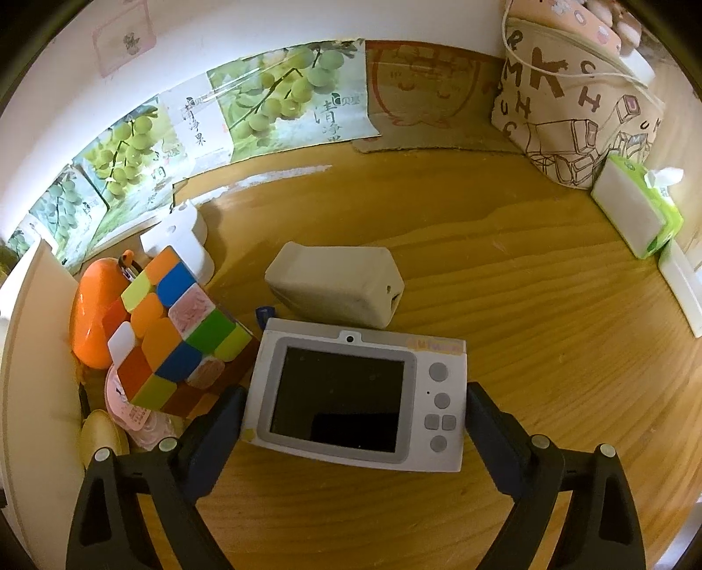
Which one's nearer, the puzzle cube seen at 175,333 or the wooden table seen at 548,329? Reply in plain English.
Measured from the camera, the closer of the puzzle cube seen at 175,333 and the wooden table seen at 548,329 is the puzzle cube.

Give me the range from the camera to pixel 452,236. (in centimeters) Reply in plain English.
The distance from the camera to pixel 452,236 comes out to 17.0 cm.

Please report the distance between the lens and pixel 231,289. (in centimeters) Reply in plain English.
The camera is separated from pixel 231,289 by 16.1 cm.

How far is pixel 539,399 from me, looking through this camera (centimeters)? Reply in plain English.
In this image, the depth of pixel 539,399 is roughly 11.7 cm.

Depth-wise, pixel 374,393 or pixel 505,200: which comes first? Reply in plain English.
Of the two, pixel 374,393 and pixel 505,200, the one nearest the camera is pixel 374,393.

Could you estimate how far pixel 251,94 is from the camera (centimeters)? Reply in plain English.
The camera sees pixel 251,94 at a depth of 20.1 cm.

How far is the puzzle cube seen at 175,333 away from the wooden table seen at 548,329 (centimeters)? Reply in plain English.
Taking depth into account, the puzzle cube seen at 175,333 and the wooden table seen at 548,329 are 19.2 cm apart.

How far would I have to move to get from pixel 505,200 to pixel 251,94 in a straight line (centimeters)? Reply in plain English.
From pixel 505,200 to pixel 251,94 it is 27.1 cm.

